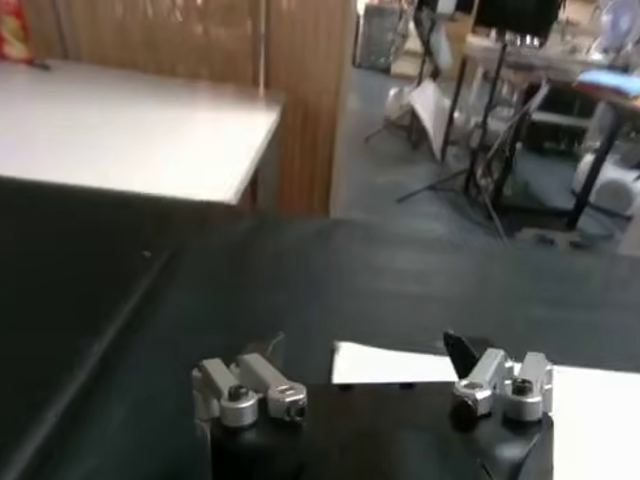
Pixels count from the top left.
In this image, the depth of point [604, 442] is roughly 0.271 m.
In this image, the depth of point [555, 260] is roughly 0.460 m.
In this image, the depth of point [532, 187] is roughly 2.873 m.
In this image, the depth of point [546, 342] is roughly 0.348 m.
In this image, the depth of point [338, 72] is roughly 0.842 m.
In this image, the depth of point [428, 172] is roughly 2.905 m.
